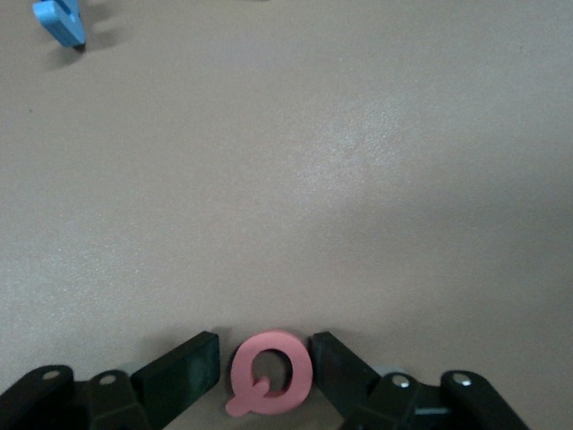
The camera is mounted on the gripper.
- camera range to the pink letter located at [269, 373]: 14.4 cm
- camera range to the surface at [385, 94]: 15.6 cm
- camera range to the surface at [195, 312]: 14.5 cm
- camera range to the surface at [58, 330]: 14.2 cm
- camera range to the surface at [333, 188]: 15.1 cm
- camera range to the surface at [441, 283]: 14.9 cm
